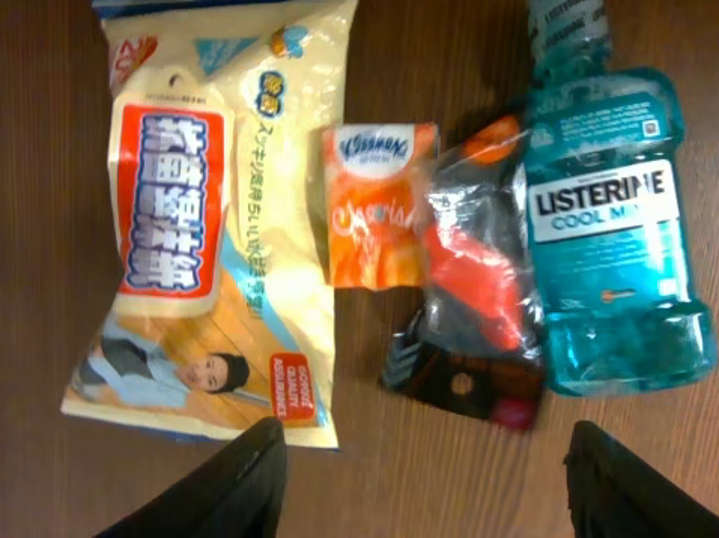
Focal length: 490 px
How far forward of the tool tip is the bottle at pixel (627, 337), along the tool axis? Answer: 9.8cm
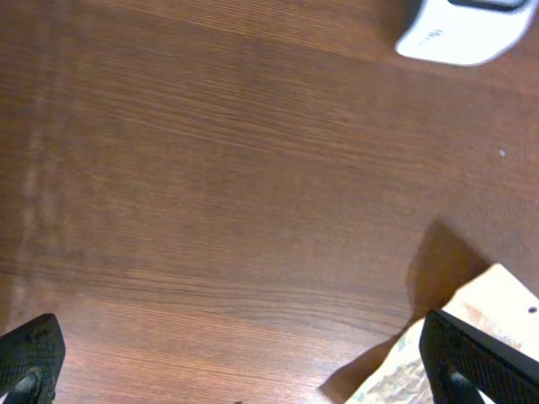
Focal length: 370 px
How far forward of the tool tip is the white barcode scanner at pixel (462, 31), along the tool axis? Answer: 26.3cm
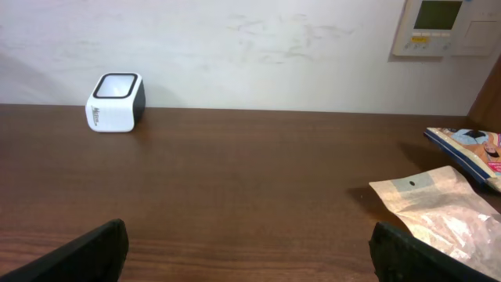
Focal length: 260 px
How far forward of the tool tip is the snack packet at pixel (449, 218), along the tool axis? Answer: 17.4cm
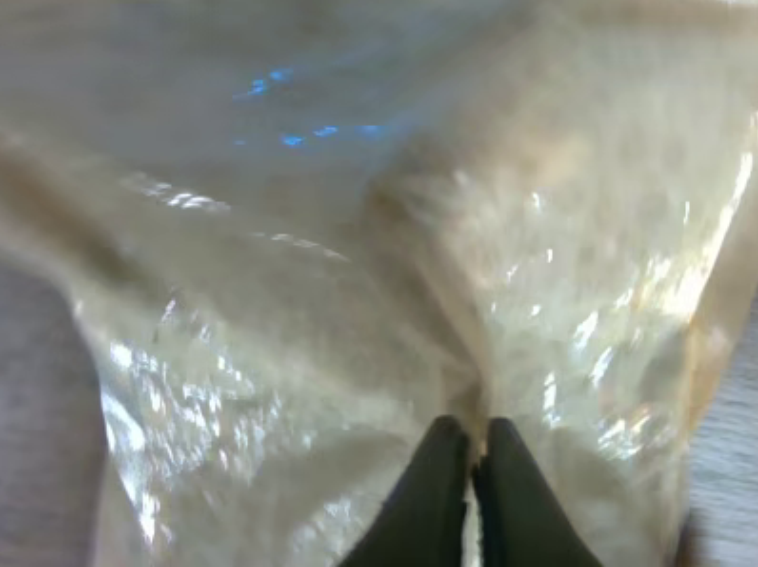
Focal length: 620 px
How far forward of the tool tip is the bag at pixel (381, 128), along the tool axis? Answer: 4.3cm
